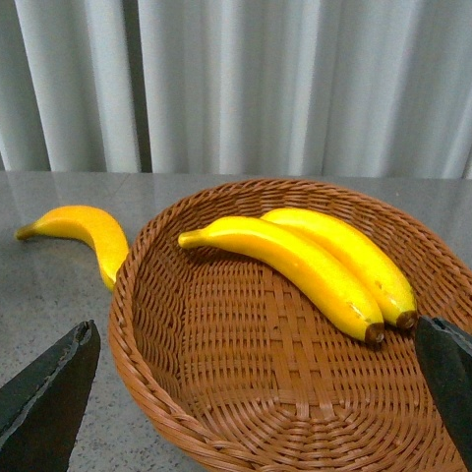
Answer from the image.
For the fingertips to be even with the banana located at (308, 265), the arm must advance 19.9 cm.
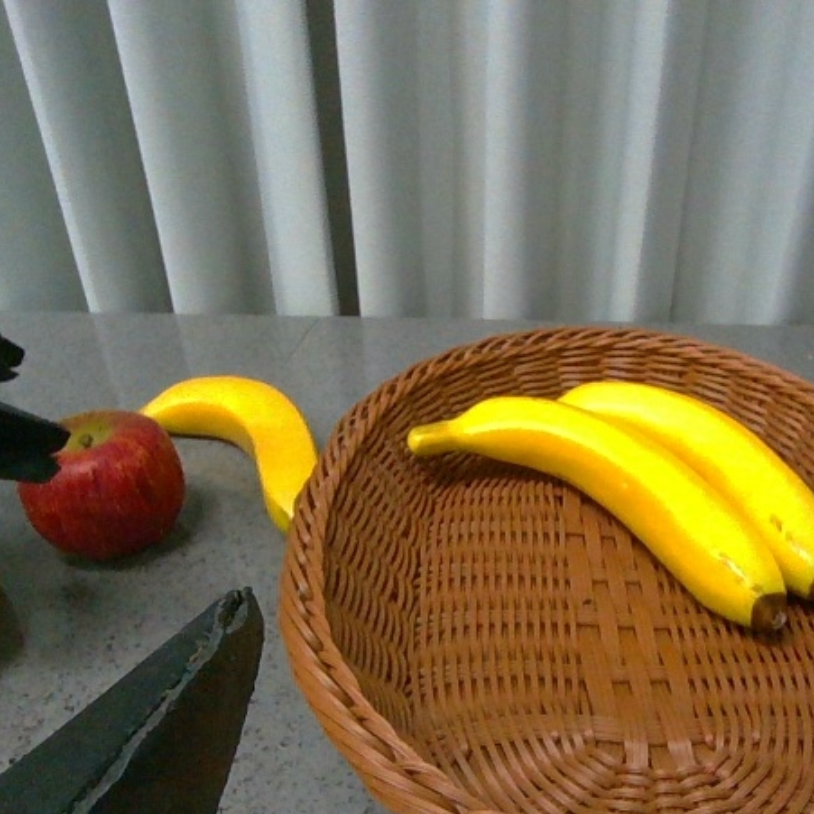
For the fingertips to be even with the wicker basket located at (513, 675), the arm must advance 11.8 cm.
